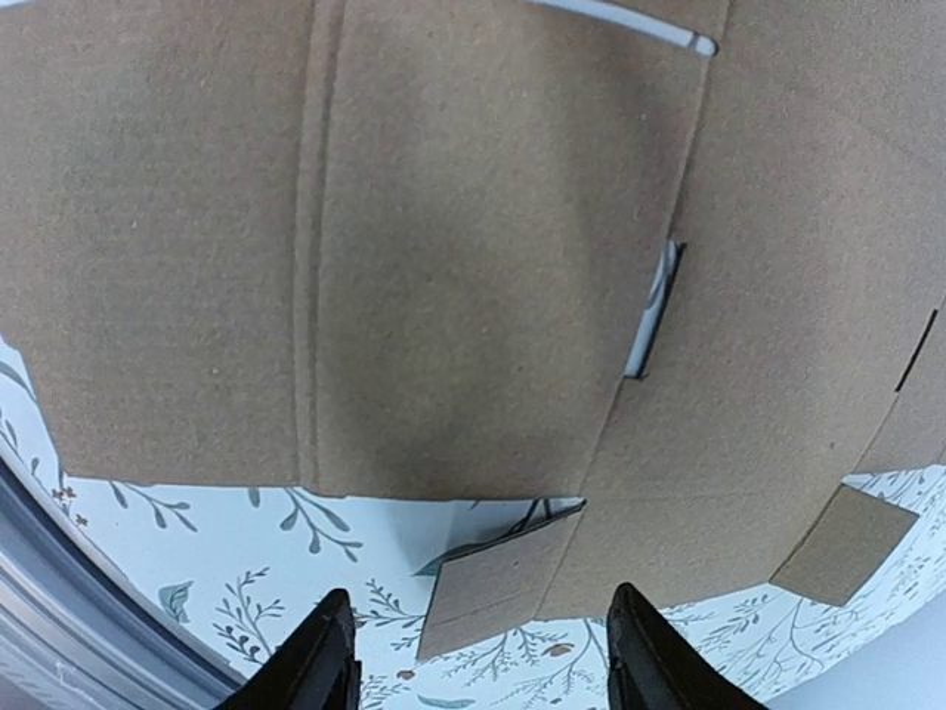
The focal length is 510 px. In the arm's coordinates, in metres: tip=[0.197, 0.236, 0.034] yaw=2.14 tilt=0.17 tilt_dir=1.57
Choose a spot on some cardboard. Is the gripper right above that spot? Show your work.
Cardboard: pixel (333, 247)
Spot straight below the gripper: (463, 519)
Offset right in the image ≈ -0.019 m
Offset up in the image ≈ 0.068 m
Image right, in the arm's axes = (cos(yaw), sin(yaw)) = (cos(2.14), sin(2.14)) = (-0.539, 0.842)
Image up, in the arm's axes = (-sin(yaw), cos(yaw)) = (-0.842, -0.539)
Move = offset right × image right + offset up × image up = -0.019 × (-0.539, 0.842) + 0.068 × (-0.842, -0.539) = (-0.047, -0.053) m
Target = tip + move = (0.197, 0.236) + (-0.047, -0.053) = (0.150, 0.183) m
Distance to move = √((-0.047)² + (-0.053)²) = 0.071 m
Lined up (within 0.02 m)? 0.071 ≥ 0.02, so no
